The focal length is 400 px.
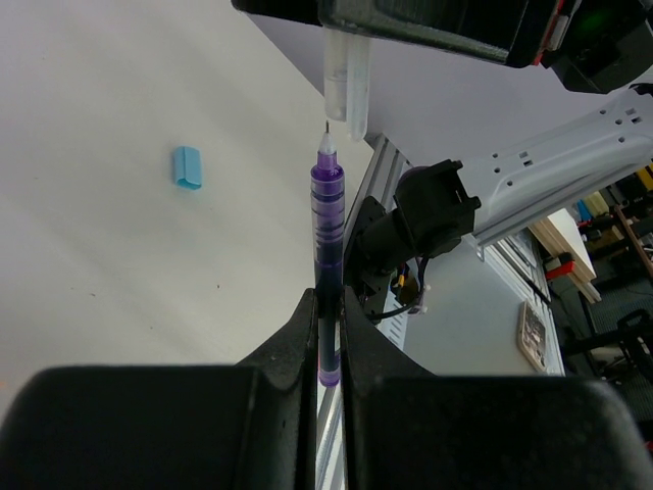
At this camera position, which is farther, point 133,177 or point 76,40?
point 76,40

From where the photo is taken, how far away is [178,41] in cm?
45.9

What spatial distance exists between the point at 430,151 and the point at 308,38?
0.289 metres

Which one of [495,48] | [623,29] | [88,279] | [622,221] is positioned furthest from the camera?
[622,221]

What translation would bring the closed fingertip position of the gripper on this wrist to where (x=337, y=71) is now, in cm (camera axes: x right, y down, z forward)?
(0.3, -5.9, -5.8)

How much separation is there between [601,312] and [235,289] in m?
4.617

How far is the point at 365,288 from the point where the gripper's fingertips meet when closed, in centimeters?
31.3

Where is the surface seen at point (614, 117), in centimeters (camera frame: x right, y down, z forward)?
(27.0, -12.4, 37.9)

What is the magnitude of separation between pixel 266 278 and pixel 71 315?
167mm

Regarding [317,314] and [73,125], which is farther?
[73,125]

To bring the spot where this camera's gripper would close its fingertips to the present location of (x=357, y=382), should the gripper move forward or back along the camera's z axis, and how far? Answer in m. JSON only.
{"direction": "back", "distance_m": 0.076}

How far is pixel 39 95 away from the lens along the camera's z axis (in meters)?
0.309

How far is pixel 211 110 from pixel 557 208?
2.014 feet

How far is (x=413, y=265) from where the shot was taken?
0.569 meters

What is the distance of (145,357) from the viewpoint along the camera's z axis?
275 millimetres

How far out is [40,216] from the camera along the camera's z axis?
0.269 meters

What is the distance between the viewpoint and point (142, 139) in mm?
358

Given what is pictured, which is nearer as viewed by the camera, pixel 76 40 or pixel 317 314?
pixel 317 314

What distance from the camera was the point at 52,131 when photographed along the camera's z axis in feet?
0.994

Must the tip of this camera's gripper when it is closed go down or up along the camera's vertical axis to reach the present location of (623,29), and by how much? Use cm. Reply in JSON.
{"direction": "up", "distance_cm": 12.9}

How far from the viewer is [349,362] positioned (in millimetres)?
84

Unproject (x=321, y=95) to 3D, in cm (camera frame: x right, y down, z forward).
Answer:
(-1.7, -24.6, 64.8)

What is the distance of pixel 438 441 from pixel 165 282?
0.311 meters

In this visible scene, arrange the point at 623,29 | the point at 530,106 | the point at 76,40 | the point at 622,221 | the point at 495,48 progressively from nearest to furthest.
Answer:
the point at 495,48, the point at 623,29, the point at 76,40, the point at 530,106, the point at 622,221

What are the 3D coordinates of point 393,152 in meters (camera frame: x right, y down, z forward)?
(0.111, -0.172, 0.729)

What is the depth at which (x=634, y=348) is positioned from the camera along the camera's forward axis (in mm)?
3159

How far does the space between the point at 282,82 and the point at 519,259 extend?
691mm
